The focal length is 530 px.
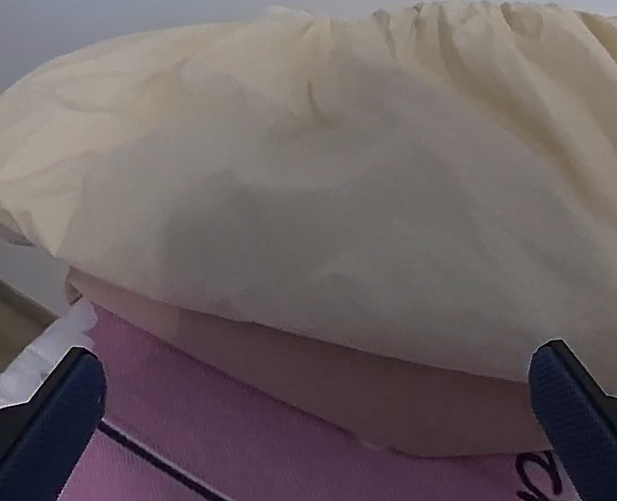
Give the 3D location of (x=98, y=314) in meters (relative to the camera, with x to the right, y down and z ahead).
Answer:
(-0.106, 0.034, 0.253)

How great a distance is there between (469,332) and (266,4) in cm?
35.8

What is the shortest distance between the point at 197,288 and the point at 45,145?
4.27 inches

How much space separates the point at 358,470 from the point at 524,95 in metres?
0.165

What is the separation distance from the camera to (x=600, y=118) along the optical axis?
18.3cm

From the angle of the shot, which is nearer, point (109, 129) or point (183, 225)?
point (183, 225)

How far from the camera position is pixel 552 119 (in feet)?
0.619

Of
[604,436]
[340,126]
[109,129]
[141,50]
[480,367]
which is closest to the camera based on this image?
[604,436]

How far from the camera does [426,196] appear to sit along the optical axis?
0.518ft

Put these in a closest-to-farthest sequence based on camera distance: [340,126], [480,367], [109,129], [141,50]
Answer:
[480,367]
[340,126]
[109,129]
[141,50]

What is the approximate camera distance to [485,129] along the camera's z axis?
0.176 m

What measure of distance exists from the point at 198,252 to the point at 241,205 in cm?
2.0

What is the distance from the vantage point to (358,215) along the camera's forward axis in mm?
156

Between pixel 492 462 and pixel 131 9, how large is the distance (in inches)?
19.25

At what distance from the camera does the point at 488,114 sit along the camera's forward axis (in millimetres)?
187

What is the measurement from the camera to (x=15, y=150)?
208 mm

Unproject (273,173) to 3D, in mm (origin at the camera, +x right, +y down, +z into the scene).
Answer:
(-11, -24, 166)

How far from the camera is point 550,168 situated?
0.170 meters

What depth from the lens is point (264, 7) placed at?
0.412 metres

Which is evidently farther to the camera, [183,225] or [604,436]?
[183,225]

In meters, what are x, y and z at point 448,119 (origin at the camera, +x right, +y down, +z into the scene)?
(0.049, -0.046, 0.178)

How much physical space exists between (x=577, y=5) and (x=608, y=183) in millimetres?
214
